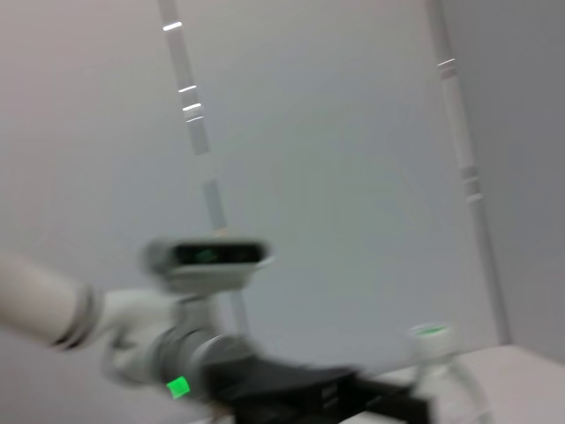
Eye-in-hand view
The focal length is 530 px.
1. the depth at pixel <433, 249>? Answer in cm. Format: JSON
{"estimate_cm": 83.0}
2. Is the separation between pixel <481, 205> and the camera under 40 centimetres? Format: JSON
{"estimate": false}
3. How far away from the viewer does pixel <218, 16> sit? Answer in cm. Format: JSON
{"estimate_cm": 76.6}
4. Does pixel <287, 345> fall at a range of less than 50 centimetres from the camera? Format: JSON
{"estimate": false}
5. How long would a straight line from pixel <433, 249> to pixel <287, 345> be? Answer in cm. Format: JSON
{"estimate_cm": 26.9}
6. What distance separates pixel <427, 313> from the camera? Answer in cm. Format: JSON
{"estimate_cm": 83.1}
